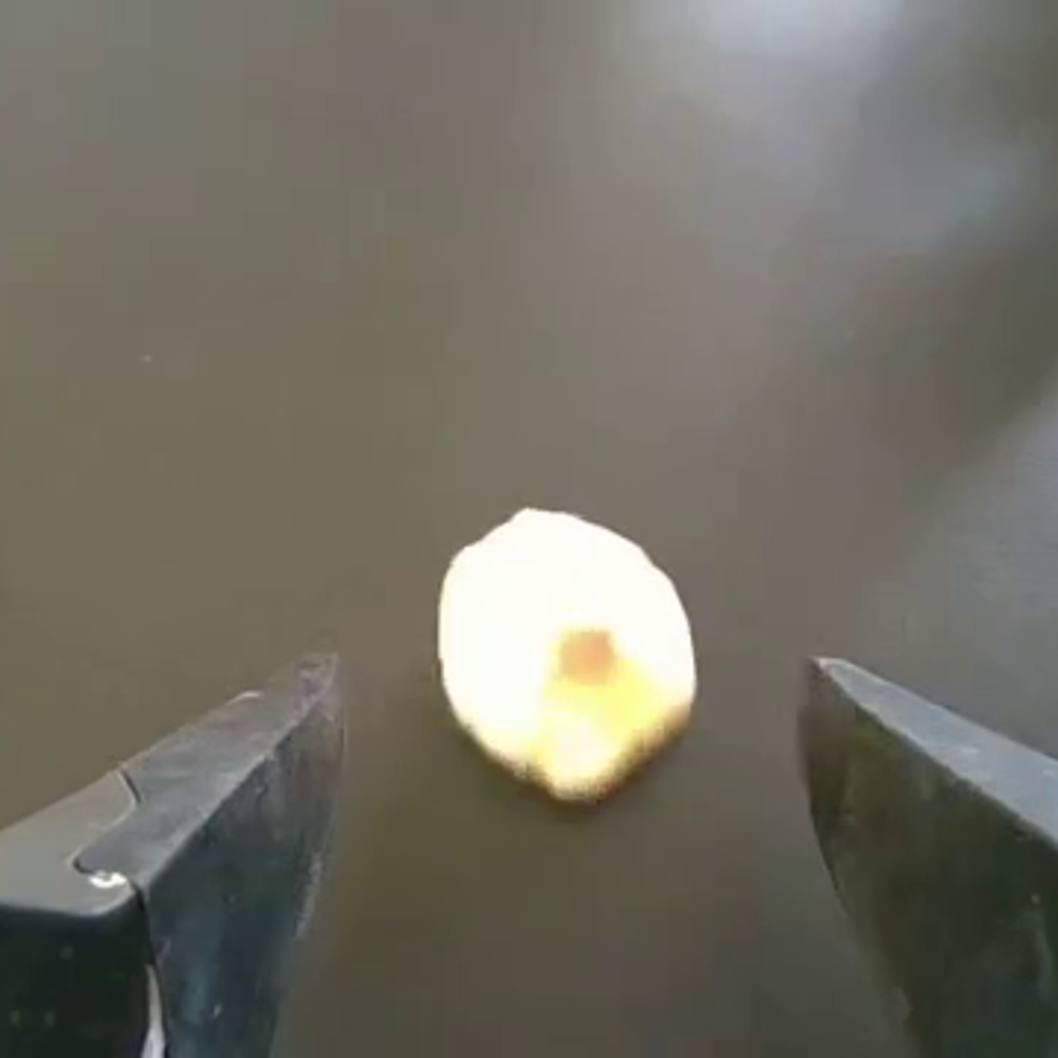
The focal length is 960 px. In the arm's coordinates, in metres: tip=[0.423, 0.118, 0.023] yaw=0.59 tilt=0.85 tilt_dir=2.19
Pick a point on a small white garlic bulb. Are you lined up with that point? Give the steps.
Small white garlic bulb: pixel (565, 653)
Where the gripper would land if lowered vertically: (568, 760)
Offset right in the picture ≈ 0.000 m
Offset up in the picture ≈ 0.013 m
Picture right, in the arm's axes = (cos(yaw), sin(yaw)) = (cos(0.59), sin(0.59)) = (0.831, 0.556)
Picture up, in the arm's axes = (-sin(yaw), cos(yaw)) = (-0.556, 0.831)
Move = offset right * picture right + offset up * picture up = 0.000 * (0.831, 0.556) + 0.013 * (-0.556, 0.831) = (-0.007, 0.011) m
Goal = tip + move = (0.423, 0.118) + (-0.007, 0.011) = (0.416, 0.129) m
Length of the move = sqrt((-0.007)^2 + 0.011^2) = 0.013 m
Lined up (within 0.02 m)? 0.013 < 0.02, so yes
